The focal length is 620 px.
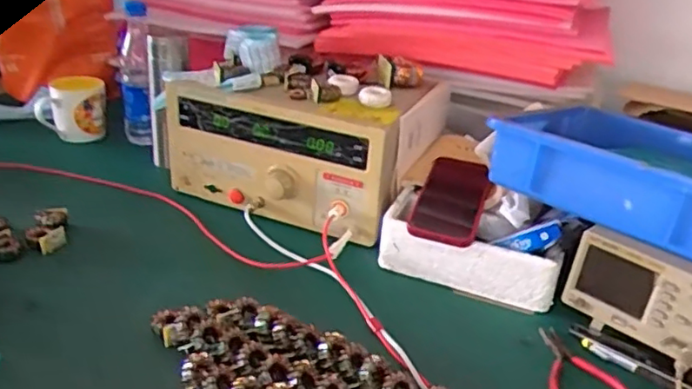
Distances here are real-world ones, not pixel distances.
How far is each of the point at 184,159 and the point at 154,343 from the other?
0.287 metres

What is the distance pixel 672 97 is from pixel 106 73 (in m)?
0.964

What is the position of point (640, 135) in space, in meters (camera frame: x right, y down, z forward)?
(0.376, -0.075, 0.798)

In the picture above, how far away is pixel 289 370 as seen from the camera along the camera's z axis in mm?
555

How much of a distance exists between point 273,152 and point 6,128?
446mm

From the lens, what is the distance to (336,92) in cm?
78.7

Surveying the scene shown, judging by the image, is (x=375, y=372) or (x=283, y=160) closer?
(x=375, y=372)

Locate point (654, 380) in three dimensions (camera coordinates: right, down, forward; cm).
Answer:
(30.3, 18.3, 61.5)

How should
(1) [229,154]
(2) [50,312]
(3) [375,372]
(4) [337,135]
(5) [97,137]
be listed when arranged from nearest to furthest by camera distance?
(3) [375,372] < (2) [50,312] < (4) [337,135] < (1) [229,154] < (5) [97,137]

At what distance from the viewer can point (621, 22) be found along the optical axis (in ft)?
3.489

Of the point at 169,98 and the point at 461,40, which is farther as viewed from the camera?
the point at 461,40

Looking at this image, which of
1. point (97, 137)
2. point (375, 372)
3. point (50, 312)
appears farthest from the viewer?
point (97, 137)

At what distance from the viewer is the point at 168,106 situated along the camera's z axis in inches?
31.13

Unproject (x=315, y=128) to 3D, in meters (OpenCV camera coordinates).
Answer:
(-0.036, -0.078, 0.732)

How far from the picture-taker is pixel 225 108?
2.504ft

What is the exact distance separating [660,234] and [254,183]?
466mm

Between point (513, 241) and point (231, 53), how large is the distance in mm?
438

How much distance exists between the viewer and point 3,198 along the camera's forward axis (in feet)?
2.730

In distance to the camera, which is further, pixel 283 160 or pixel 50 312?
pixel 283 160

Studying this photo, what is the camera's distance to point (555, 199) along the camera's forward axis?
658 mm

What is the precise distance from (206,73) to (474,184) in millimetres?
432

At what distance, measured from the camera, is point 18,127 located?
92.9 centimetres

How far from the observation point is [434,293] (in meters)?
0.741
